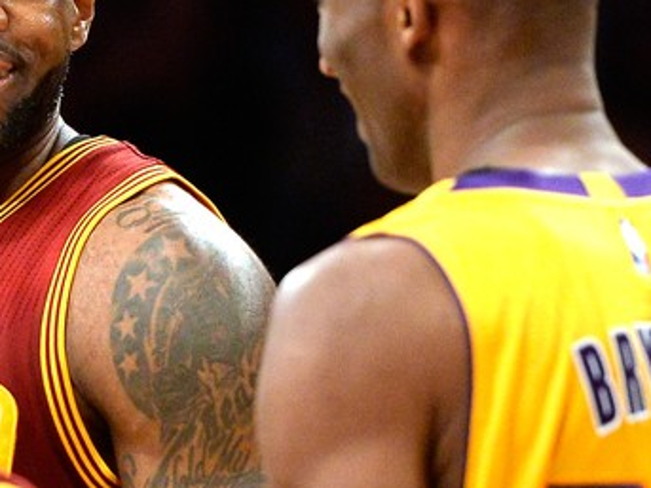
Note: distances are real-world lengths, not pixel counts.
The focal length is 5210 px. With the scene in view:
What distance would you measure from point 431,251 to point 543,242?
137 mm

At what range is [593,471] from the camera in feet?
17.8

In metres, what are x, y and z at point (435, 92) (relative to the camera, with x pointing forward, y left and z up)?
(5.96, -0.13, 0.17)

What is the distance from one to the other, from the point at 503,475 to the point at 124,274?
2.59 m

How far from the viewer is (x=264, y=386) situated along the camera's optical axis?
556 centimetres

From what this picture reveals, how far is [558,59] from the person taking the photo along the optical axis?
19.5ft

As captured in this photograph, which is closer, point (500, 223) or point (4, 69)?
point (500, 223)

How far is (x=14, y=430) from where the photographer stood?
793 cm

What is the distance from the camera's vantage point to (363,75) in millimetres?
6035

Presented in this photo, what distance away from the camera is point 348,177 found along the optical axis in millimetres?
14520

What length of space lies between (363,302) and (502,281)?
0.50ft

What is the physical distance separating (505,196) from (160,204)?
2.53 metres

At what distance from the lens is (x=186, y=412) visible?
25.2 feet

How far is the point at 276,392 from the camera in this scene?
217 inches

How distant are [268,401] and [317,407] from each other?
13 cm

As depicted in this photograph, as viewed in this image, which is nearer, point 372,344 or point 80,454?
point 372,344

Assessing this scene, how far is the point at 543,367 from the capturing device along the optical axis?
5.43 metres

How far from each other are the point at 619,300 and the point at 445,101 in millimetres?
473

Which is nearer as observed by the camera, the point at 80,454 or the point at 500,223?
the point at 500,223

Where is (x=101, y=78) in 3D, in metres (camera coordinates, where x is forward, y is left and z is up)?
(15.04, 0.65, 0.48)

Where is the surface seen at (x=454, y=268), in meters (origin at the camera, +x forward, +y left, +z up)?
(5.48, -0.14, -0.03)
